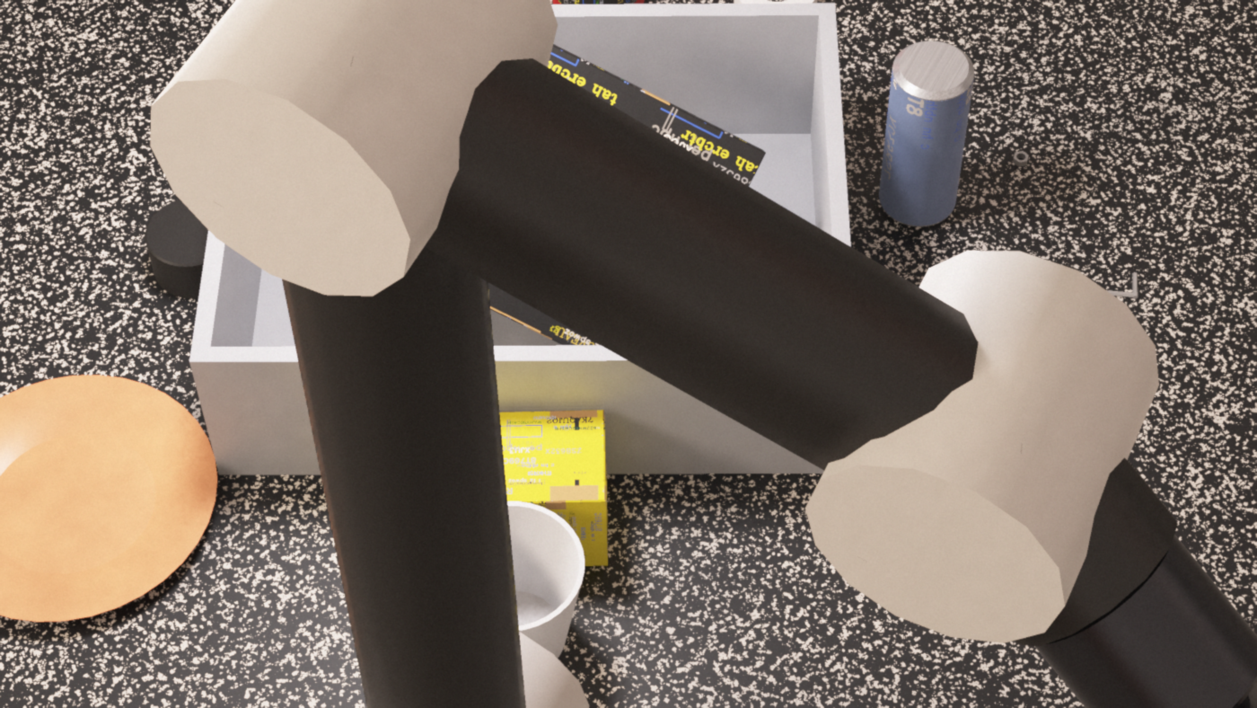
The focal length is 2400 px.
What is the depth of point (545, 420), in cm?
146.7
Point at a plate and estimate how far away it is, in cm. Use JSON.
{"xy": [96, 494], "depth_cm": 152.1}
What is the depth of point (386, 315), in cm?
91.5
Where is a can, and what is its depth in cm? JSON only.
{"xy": [925, 132], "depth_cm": 157.1}
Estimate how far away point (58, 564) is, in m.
1.490
